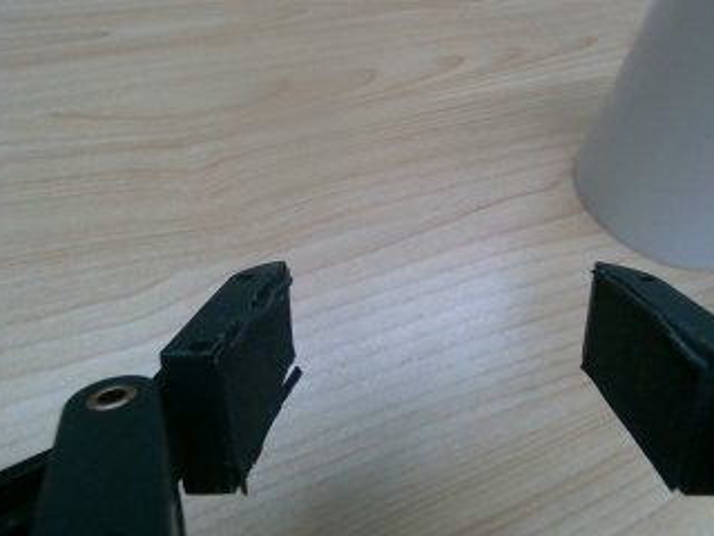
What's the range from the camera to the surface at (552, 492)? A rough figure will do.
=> roughly 132mm
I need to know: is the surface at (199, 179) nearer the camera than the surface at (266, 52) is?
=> yes
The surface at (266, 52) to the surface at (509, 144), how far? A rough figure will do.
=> roughly 128mm
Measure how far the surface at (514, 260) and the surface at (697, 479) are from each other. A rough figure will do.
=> roughly 115mm
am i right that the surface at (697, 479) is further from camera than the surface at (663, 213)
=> no
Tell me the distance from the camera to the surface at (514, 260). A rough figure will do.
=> roughly 177mm
